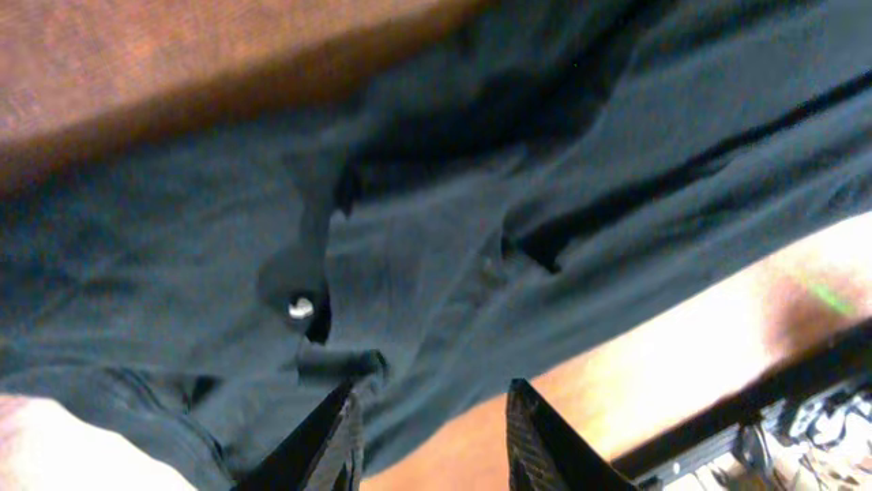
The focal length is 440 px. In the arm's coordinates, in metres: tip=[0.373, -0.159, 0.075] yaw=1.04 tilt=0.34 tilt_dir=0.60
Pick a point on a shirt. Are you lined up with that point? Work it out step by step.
Shirt: pixel (450, 205)
Going straight down, the gripper lands at: (376, 245)
Offset right in the image: about 0.026 m
Offset up in the image: about 0.009 m
Image right, in the arm's axes = (cos(yaw), sin(yaw)) = (cos(1.04), sin(1.04)) = (0.506, 0.862)
Image up, in the arm's axes = (-sin(yaw), cos(yaw)) = (-0.862, 0.506)
Move = offset right * image right + offset up * image up = 0.026 * (0.506, 0.862) + 0.009 * (-0.862, 0.506) = (0.005, 0.027) m
Target = tip + move = (0.373, -0.159) + (0.005, 0.027) = (0.378, -0.132) m
Distance to move = sqrt(0.005^2 + 0.027^2) = 0.027 m
Lined up (within 0.02 m)? 0.027 >= 0.02, so no
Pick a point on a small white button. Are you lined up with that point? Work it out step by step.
Small white button: pixel (301, 307)
Going straight down, the gripper lands at: (376, 245)
Offset right in the image: about -0.028 m
Offset up in the image: about -0.026 m
Image right, in the arm's axes = (cos(yaw), sin(yaw)) = (cos(1.04), sin(1.04)) = (0.506, 0.862)
Image up, in the arm's axes = (-sin(yaw), cos(yaw)) = (-0.862, 0.506)
Move = offset right * image right + offset up * image up = -0.028 * (0.506, 0.862) + (-0.026) * (-0.862, 0.506) = (0.008, -0.037) m
Target = tip + move = (0.373, -0.159) + (0.008, -0.037) = (0.381, -0.196) m
Distance to move = sqrt(0.008^2 + (-0.037)^2) = 0.038 m
Lined up (within 0.02 m)? 0.038 >= 0.02, so no
